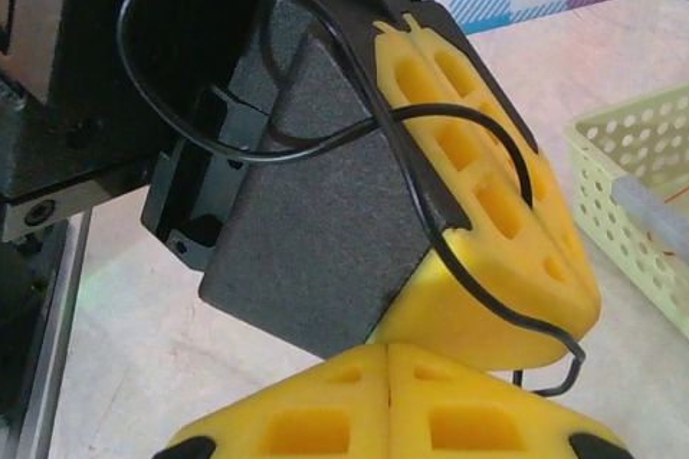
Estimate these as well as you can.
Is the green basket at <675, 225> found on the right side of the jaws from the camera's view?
Yes.
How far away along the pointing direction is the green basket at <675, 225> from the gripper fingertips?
Around 17.2 centimeters forward.
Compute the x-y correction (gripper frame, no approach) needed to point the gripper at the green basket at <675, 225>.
The gripper should go 14.5 centimeters right and 8.1 centimeters down.
